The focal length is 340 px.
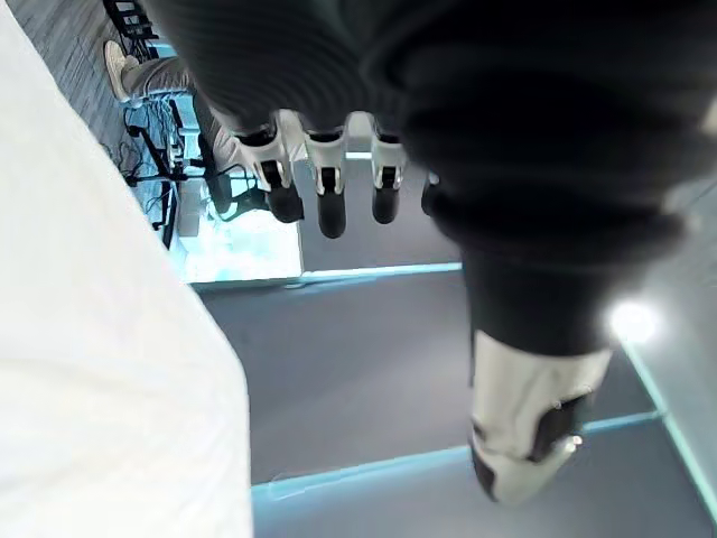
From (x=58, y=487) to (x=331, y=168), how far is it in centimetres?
12.7

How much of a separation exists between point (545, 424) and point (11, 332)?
0.749 feet

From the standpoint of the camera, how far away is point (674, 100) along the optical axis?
0.042m

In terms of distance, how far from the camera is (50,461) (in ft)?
0.283

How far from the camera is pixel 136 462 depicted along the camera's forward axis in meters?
0.180

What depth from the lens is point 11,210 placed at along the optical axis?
0.563ft

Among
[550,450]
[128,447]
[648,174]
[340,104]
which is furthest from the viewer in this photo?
[128,447]

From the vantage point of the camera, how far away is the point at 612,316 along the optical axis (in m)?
0.063

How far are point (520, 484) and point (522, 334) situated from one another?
0.287 ft

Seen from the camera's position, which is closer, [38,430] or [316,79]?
[316,79]

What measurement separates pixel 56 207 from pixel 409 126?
0.143 metres

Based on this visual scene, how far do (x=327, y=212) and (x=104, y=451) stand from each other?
165 millimetres

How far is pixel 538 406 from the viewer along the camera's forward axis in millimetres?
75

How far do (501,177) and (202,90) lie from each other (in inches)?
2.71

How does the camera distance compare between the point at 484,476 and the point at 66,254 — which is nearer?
the point at 484,476

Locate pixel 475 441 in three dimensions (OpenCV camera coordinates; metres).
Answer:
(0.039, 0.059, 0.123)

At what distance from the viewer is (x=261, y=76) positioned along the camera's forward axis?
0.064 meters

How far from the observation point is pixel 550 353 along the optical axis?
6.7 centimetres

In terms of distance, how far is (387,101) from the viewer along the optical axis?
57 millimetres

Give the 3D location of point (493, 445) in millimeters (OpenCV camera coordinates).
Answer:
(42, 56, 115)

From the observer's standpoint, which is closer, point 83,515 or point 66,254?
point 83,515

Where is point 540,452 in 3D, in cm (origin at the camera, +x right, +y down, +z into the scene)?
(5.3, 5.3, 10.5)

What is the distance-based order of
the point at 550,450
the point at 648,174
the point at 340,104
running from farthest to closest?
the point at 550,450 > the point at 340,104 > the point at 648,174
